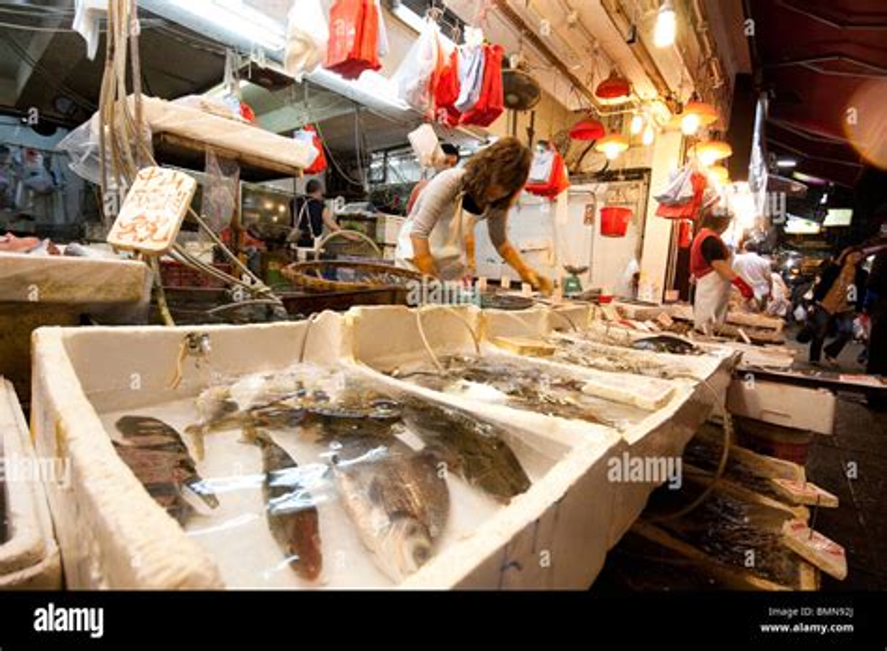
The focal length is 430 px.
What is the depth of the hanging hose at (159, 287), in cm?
161.0
